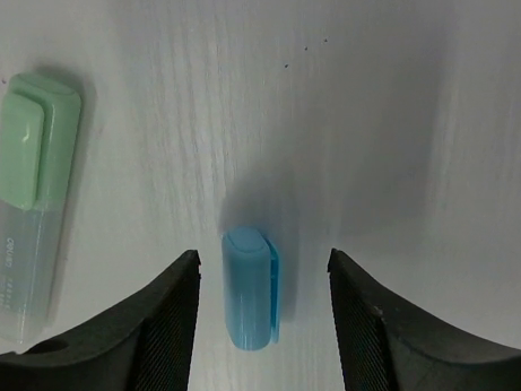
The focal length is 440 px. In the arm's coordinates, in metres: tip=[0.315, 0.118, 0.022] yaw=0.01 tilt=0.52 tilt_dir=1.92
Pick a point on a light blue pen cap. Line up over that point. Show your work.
Light blue pen cap: pixel (252, 272)
Going straight down, the gripper lands at: (263, 261)
Gap right in the image ≈ -0.003 m
Gap up in the image ≈ -0.002 m
Image right, in the arm's axes = (cos(yaw), sin(yaw)) = (cos(0.01), sin(0.01)) = (1.000, 0.010)
Image up, in the arm's axes = (-sin(yaw), cos(yaw)) = (-0.010, 1.000)
Move = gap right * image right + gap up * image up = -0.003 * (1.000, 0.010) + (-0.002) * (-0.010, 1.000) = (-0.003, -0.002) m
Target = tip + move = (0.315, 0.118) + (-0.003, -0.002) = (0.312, 0.116) m
Length of the move = sqrt((-0.003)^2 + (-0.002)^2) = 0.004 m
Lined up to begin with (within 0.02 m)? 0.004 < 0.02, so yes
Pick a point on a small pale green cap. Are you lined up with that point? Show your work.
Small pale green cap: pixel (41, 109)
Going straight down, the gripper lands at: (263, 261)
Gap right in the image ≈ -0.071 m
Gap up in the image ≈ 0.050 m
Image right, in the arm's axes = (cos(yaw), sin(yaw)) = (cos(0.01), sin(0.01)) = (1.000, 0.010)
Image up, in the arm's axes = (-sin(yaw), cos(yaw)) = (-0.010, 1.000)
Move = gap right * image right + gap up * image up = -0.071 * (1.000, 0.010) + 0.050 * (-0.010, 1.000) = (-0.071, 0.049) m
Target = tip + move = (0.315, 0.118) + (-0.071, 0.049) = (0.244, 0.167) m
Length of the move = sqrt((-0.071)^2 + 0.049^2) = 0.086 m
Lined up (within 0.02 m)? 0.086 >= 0.02, so no
